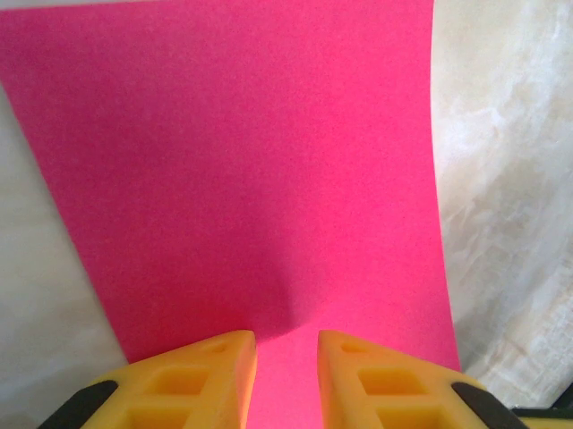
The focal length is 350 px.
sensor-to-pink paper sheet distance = 3 inches
